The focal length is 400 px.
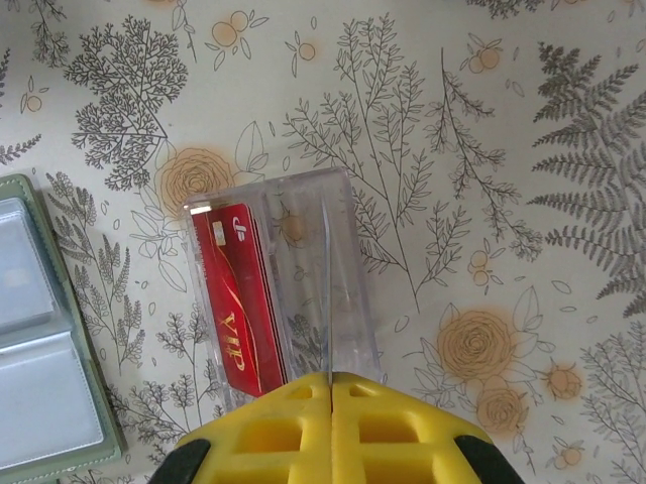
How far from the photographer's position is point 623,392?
22.3 cm

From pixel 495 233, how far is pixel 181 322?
175 mm

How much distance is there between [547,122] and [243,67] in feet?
0.529

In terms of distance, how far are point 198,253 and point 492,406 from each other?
18.4cm

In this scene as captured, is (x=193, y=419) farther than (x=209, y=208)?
Yes

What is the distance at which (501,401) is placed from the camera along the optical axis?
221 mm

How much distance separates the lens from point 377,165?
20.6 cm

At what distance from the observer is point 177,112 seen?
7.87 inches

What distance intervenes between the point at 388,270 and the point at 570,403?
132mm

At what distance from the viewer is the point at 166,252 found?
0.206 metres

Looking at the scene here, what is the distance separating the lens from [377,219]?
209 mm

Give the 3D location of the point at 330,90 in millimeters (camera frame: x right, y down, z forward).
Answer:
(2, -78, 201)

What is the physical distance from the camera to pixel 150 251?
0.206m

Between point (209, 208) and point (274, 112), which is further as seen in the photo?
point (274, 112)

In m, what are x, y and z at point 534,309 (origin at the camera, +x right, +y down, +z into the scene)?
(0.115, 0.037, 0.216)

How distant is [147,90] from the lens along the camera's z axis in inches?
7.81
